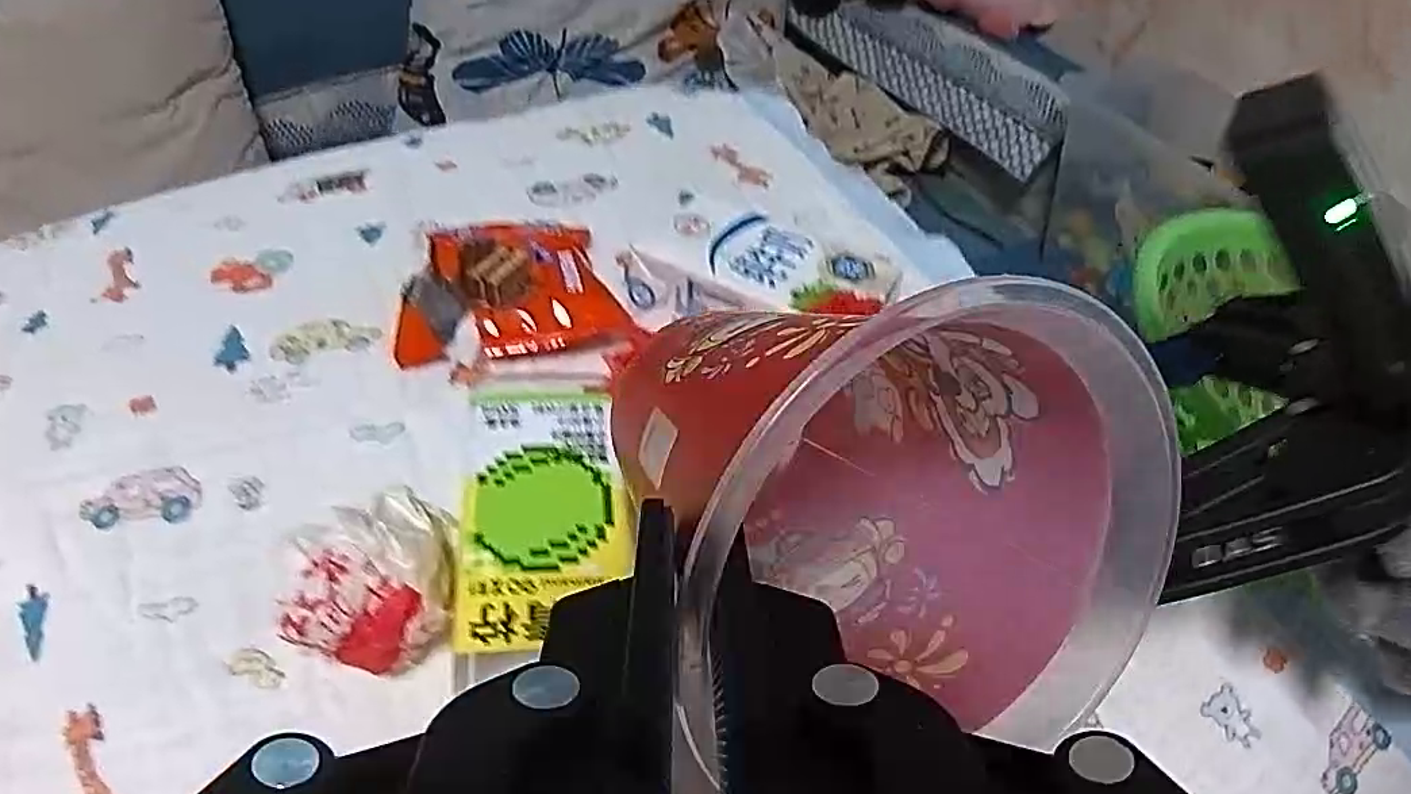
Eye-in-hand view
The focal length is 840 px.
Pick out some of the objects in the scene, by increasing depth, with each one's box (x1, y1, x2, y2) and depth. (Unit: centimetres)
1. crumpled red white wrapper: [278, 487, 453, 675], 21.7 cm
2. red snack bag: [395, 222, 639, 367], 35.9 cm

